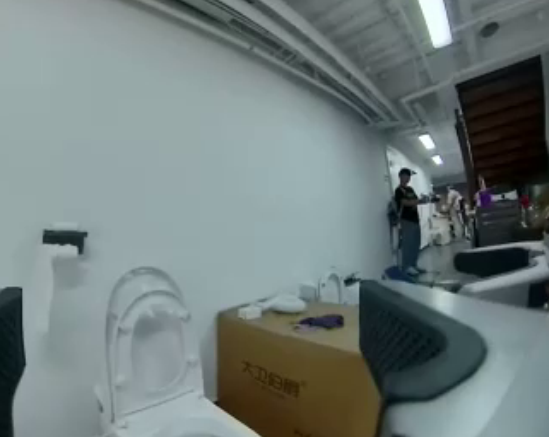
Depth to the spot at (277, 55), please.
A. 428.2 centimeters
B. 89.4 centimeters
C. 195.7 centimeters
C
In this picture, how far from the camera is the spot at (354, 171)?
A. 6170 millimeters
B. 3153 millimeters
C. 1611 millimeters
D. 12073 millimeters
B
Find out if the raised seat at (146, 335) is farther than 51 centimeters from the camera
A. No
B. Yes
B
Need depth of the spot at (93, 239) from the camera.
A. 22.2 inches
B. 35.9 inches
B
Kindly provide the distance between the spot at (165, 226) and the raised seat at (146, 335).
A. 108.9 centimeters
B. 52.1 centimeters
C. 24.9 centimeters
B
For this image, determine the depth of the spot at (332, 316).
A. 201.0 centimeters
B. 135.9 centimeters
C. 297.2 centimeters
B
